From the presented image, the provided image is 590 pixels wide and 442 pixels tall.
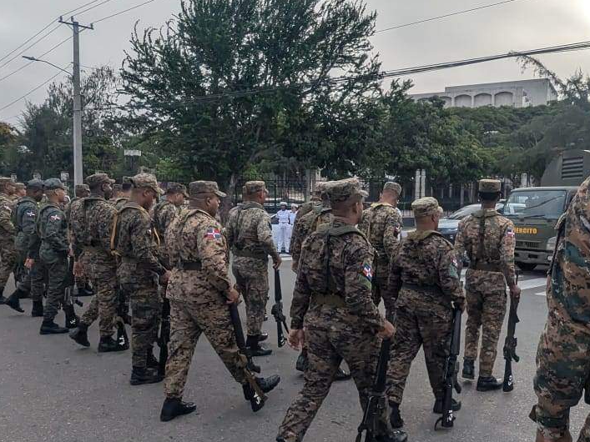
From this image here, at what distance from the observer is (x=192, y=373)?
539 centimetres

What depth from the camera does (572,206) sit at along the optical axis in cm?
169

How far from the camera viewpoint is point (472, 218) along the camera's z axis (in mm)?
4915

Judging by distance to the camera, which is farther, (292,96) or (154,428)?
(292,96)

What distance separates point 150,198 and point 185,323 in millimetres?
1561

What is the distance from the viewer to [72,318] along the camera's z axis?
719cm

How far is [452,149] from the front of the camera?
27953 mm

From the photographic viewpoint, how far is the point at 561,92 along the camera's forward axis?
24.0 metres

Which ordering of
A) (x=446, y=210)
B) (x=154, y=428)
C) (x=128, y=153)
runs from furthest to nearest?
(x=446, y=210) > (x=128, y=153) > (x=154, y=428)

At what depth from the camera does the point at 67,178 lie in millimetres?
33061

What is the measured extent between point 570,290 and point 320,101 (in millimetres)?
22889

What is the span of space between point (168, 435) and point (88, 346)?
275 centimetres

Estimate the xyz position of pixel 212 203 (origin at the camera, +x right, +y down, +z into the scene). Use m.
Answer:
(-0.67, -0.14, 4.64)

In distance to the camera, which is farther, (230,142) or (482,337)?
(230,142)

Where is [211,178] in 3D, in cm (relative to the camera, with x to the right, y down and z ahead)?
(-336, -176, 2317)

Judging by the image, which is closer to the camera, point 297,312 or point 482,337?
point 297,312

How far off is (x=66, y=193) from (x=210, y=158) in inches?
615

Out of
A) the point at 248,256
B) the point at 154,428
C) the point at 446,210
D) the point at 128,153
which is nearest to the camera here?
the point at 154,428

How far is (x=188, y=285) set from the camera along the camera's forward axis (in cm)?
433

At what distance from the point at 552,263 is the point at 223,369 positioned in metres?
4.23

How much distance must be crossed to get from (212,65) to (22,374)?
19360 mm

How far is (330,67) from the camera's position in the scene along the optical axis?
24.0 metres

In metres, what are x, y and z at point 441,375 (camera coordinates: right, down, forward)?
(1.07, 1.13, 3.95)
